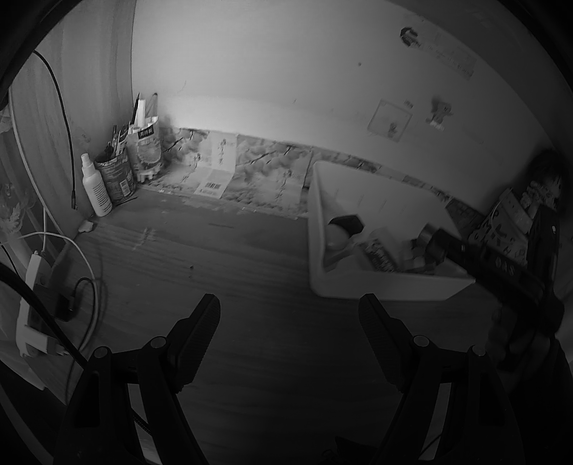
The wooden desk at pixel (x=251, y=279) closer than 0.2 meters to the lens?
Nope.
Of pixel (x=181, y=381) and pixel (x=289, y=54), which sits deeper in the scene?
Pixel (x=289, y=54).
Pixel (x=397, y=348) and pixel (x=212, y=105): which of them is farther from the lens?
Pixel (x=212, y=105).
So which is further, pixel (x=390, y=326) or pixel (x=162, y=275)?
Pixel (x=162, y=275).
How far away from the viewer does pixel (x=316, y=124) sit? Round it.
About 0.37 meters.
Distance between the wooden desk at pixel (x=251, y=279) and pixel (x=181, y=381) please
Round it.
About 0.25 meters.
